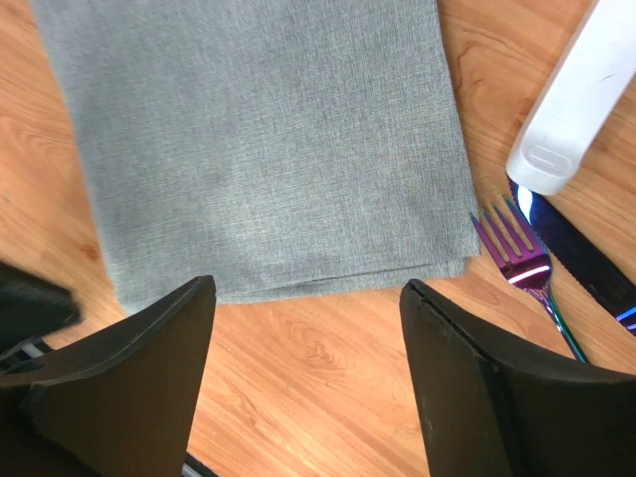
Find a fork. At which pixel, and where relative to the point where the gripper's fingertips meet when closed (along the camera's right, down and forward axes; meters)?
(520, 264), offset (0.120, -0.002, 0.096)

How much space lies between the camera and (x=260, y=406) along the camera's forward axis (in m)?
0.330

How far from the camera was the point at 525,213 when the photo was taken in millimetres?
238

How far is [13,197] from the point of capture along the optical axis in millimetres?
344

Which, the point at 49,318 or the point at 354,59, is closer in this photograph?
the point at 49,318

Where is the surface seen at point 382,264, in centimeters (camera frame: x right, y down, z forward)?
(4.0, 1.6, 26.7)

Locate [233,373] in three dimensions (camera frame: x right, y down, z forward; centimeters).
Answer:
(-6.6, 10.4, 32.9)

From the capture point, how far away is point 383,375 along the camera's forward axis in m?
0.292

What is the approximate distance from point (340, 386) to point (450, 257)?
4.94 inches

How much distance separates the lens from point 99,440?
0.069m

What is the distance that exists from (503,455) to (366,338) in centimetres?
22.0

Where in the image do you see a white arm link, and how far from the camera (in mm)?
(585, 89), 198 mm

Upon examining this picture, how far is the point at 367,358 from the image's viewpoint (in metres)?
0.292

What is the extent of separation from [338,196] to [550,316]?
14.3cm

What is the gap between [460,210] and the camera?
0.242m

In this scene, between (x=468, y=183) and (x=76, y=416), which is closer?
(x=76, y=416)

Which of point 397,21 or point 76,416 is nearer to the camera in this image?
point 76,416

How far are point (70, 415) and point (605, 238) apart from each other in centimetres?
25.7

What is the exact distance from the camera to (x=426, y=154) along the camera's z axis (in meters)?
0.241
